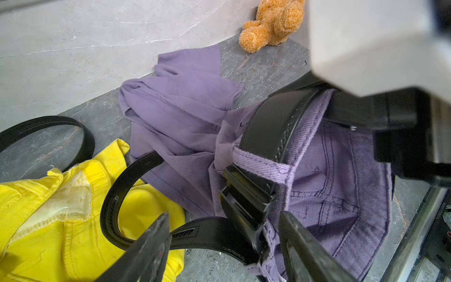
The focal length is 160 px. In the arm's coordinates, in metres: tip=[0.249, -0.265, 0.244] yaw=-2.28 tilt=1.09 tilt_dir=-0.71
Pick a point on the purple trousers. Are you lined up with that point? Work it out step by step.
Purple trousers: at (336, 186)
Spot straight below the gripper: (226, 243)
Offset right in the image ~ 0.123 m
Offset up in the image ~ 0.044 m
Image right, in the arm's axes = (cos(yaw), sin(yaw)) = (cos(-2.28), sin(-2.28)) = (-0.651, -0.759)
Image up, in the arm's axes = (-sin(yaw), cos(yaw)) = (0.759, -0.651)
Move = offset right * image right + offset up * image up = 0.123 * (-0.651, -0.759) + 0.044 * (0.759, -0.651) = (-0.047, -0.122) m
New position = tip + move = (0.249, -0.265) + (-0.047, -0.122) = (0.202, -0.387) m
Length of the move = sqrt((-0.047)**2 + (-0.122)**2) = 0.131 m
Lined up (within 0.02 m)? 0.131 >= 0.02, so no
